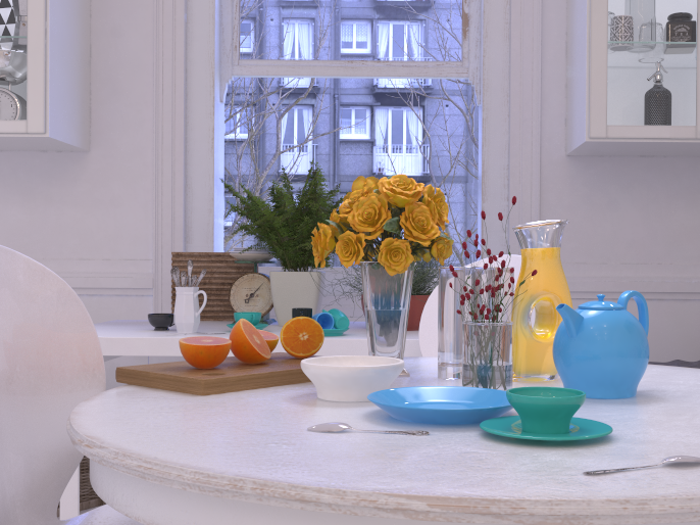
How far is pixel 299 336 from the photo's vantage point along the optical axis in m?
1.58

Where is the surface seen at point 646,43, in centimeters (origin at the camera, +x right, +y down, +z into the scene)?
(99, -73, 297)

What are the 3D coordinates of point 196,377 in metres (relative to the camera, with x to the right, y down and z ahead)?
(-0.22, 0.17, 1.32)

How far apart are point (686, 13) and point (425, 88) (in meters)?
3.86

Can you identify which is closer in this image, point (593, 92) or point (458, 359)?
point (458, 359)

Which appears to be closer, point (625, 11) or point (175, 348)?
point (175, 348)

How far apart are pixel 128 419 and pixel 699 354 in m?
2.74

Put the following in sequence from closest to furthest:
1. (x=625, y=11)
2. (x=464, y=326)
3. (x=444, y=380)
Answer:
(x=464, y=326) < (x=444, y=380) < (x=625, y=11)

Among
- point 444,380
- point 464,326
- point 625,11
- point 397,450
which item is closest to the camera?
point 397,450

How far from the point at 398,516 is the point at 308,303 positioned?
2.12 meters

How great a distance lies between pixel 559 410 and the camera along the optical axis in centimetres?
95

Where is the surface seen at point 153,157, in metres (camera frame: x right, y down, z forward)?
(-0.74, -0.39, 3.48)

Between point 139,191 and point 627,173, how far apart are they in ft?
6.05

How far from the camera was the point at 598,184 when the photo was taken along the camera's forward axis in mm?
3367

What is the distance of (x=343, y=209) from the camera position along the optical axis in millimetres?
1521

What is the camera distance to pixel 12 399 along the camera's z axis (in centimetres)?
127

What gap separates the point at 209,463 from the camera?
2.83 feet

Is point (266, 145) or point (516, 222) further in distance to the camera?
point (266, 145)

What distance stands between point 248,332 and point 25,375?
1.13ft

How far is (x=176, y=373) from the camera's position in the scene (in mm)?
1368

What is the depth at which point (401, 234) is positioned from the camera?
1.43m

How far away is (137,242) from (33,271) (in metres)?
2.18

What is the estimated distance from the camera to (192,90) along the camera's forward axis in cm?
351
